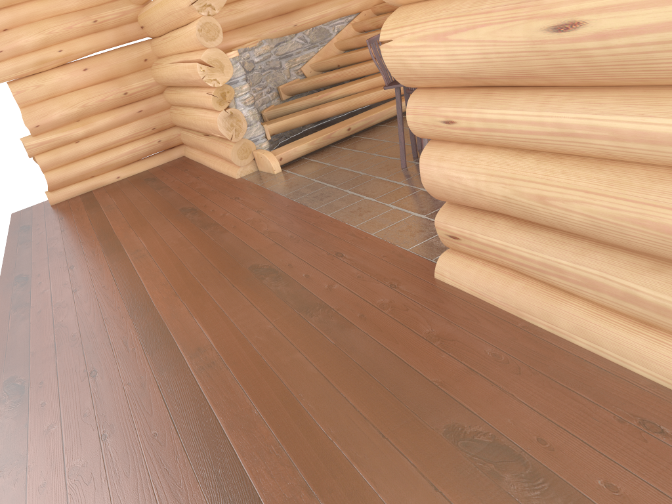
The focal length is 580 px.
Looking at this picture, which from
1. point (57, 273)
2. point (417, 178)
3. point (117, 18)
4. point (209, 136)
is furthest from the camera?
point (117, 18)

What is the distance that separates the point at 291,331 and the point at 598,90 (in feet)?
7.25

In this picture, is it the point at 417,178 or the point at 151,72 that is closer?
the point at 417,178

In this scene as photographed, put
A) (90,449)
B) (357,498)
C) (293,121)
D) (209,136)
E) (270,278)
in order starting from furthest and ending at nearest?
(209,136), (293,121), (270,278), (90,449), (357,498)

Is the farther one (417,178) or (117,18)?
(117,18)

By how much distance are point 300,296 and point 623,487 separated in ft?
8.02

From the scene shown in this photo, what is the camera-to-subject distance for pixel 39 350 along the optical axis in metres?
4.48

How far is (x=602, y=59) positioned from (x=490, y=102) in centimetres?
73

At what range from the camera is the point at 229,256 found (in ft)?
16.9

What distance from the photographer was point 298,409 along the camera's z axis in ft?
9.63

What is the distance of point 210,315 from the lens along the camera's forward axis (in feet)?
13.7

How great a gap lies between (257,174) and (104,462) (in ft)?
16.6

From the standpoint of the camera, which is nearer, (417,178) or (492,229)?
(492,229)

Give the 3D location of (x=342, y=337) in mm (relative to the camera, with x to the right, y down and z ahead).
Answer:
(37, 504, 3428)

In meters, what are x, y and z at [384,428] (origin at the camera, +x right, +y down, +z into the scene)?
(0.22, 0.80, 2.63)

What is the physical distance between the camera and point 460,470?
2303mm

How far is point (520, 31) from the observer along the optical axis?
2356 millimetres

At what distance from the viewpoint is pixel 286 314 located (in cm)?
388

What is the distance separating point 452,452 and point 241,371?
145 centimetres

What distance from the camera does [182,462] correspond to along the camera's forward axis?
2.81 meters

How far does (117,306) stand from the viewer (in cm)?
483

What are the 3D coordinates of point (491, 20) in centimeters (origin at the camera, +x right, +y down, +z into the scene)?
(67, -99, 249)

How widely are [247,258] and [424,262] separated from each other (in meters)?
1.70
